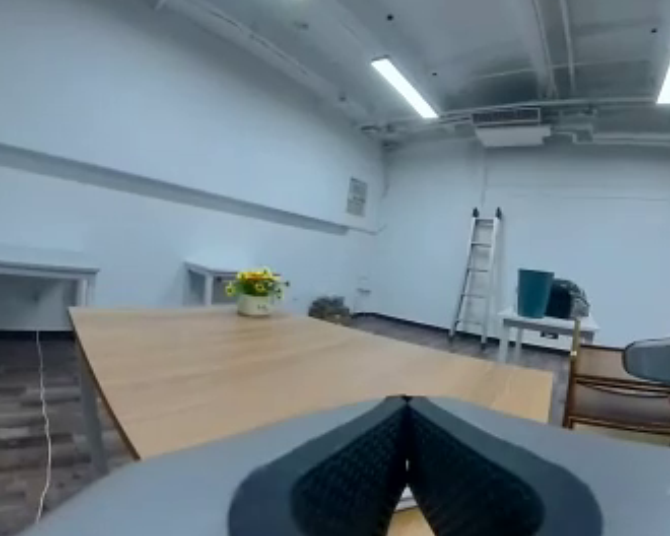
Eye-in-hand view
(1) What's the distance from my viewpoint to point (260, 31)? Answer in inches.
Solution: 100.7 inches.
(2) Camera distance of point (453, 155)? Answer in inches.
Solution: 166.3 inches.
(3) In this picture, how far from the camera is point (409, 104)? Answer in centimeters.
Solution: 384.0 centimeters.
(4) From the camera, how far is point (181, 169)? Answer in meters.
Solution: 2.762 meters.
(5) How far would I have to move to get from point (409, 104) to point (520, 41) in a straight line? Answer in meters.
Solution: 1.777 meters.
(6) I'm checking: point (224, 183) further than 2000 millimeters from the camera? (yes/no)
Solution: Yes.
